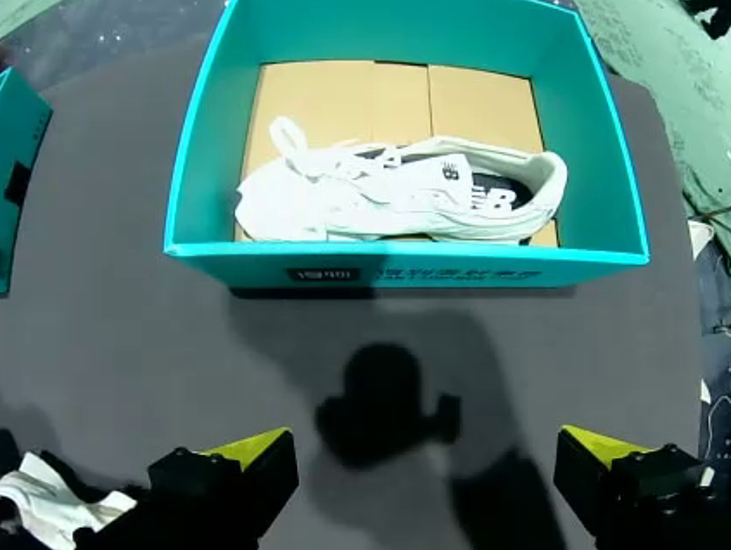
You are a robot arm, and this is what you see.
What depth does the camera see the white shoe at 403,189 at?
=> Roughly 27.2 cm from the viewpoint.
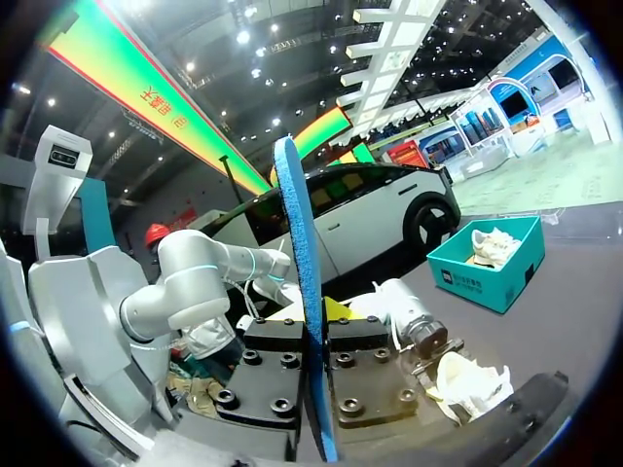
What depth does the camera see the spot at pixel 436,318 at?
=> Roughly 51.7 cm from the viewpoint.
